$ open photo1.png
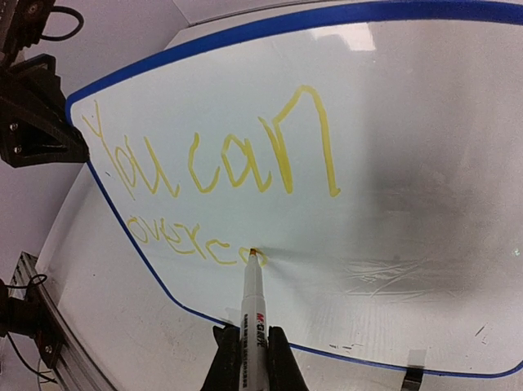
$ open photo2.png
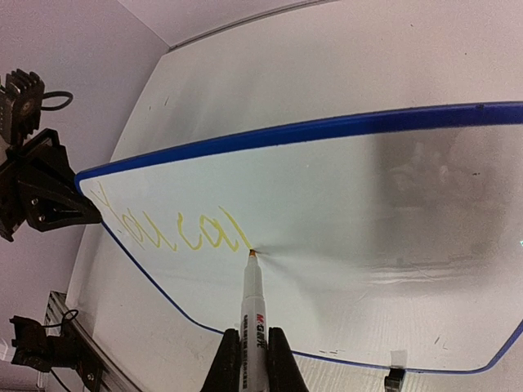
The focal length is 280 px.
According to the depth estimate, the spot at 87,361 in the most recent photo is thirty-nine centimetres from the camera.
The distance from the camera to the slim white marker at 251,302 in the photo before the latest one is eleven centimetres.
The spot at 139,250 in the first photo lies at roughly twenty-two centimetres from the camera.
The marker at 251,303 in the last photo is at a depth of eleven centimetres.
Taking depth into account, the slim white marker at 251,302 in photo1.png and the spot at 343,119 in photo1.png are eight centimetres apart.
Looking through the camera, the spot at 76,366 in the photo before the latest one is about twenty-nine centimetres away.
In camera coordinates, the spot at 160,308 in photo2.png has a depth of thirty-seven centimetres.
